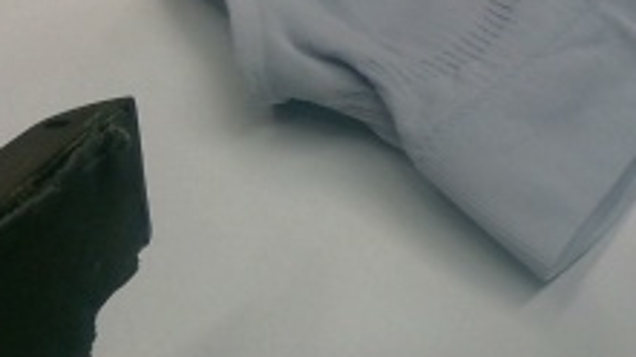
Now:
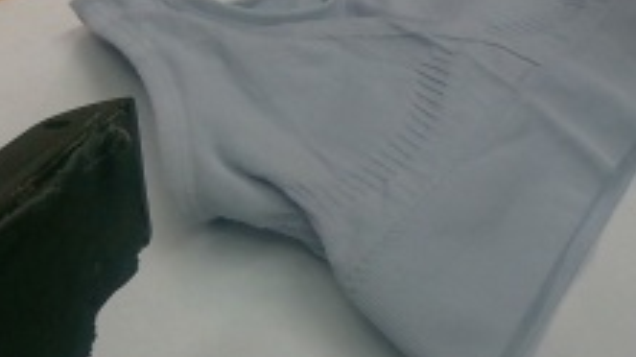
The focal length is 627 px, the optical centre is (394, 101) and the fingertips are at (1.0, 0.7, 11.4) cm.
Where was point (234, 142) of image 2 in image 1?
[305, 26]
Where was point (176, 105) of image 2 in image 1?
out of view
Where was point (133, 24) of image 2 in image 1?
out of view
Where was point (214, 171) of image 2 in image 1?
[285, 51]
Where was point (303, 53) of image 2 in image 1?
out of view
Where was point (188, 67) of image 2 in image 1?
out of view
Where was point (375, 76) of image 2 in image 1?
out of view
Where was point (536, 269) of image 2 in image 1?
[614, 160]
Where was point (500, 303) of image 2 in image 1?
[577, 183]
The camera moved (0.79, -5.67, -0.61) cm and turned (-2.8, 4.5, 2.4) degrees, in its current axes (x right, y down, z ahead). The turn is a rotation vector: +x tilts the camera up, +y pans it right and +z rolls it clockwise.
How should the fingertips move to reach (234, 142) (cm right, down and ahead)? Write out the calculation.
Match in image 1: (305, 26)
Lens distortion: small
With the camera's turn undone = (305, 26) rotated by (2.8, -4.5, -2.4) degrees = (249, -2)
Shift in y = -2 - 142 = -144 px
Pixels from centre = -2 - 101 = -103 px
Depth = (focal length * move down - pixels from centre * move ahead) / shift = (627 * (-5.67) - (-103) * (-0.61)) / (-144) = (-3555.09 - 62.83) / (-144) = -3617.92 / (-144) = 25.1 cm
Right of the camera = (x - centre x) * depth / focal length = (234 - 394) * 25.1 / 627 = -6.4 cm
Down from the camera = (y - centre y) * depth / focal length = (142 - 101) * 25.1 / 627 = 1.6 cm
Offset = (right, down, depth) - fingertips = (-6.4, 1.6, 25.1) - (1.0, 0.7, 11.4) = (-7.4, 0.9, 13.7) cm
Would the fingertips close on that exact spot? no
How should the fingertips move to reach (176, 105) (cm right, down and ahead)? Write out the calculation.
Match in image 1: out of view, so can't triangulate
Depth ≈ 27.1 cm
Right of the camera = (x - centre x) * depth / focal length = (176 - 394) * 27.1 / 627 = -9.4 cm
Down from the camera = (y - centre y) * depth / focal length = (105 - 101) * 27.1 / 627 = 0.2 cm
Offset = (right, down, depth) - fingertips = (-9.4, 0.2, 27.1) - (1.0, 0.7, 11.4) = (-10.4, -0.5, 15.7) cm
Would the fingertips close on that exact spot? no
